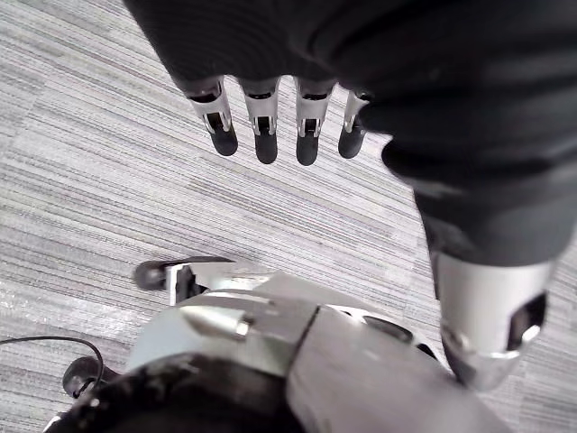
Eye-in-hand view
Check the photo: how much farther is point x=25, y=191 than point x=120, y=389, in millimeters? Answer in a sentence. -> With point x=120, y=389 set to zero depth, point x=25, y=191 sits at 394 millimeters.
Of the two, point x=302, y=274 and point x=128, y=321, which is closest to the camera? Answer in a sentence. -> Of point x=302, y=274 and point x=128, y=321, the lower depth value goes to point x=128, y=321.
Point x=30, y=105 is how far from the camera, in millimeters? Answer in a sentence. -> In camera coordinates, point x=30, y=105 has a depth of 502 millimeters.
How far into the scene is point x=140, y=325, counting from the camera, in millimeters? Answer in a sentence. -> From the lens, point x=140, y=325 is about 519 millimeters away.
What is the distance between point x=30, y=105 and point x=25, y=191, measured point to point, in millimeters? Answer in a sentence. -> The distance from point x=30, y=105 to point x=25, y=191 is 164 millimeters.
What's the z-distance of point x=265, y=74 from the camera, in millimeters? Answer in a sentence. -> Point x=265, y=74 appears at a camera distance of 79 millimeters.
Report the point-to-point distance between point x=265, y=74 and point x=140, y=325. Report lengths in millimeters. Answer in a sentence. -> The distance of point x=265, y=74 from point x=140, y=325 is about 575 millimeters.
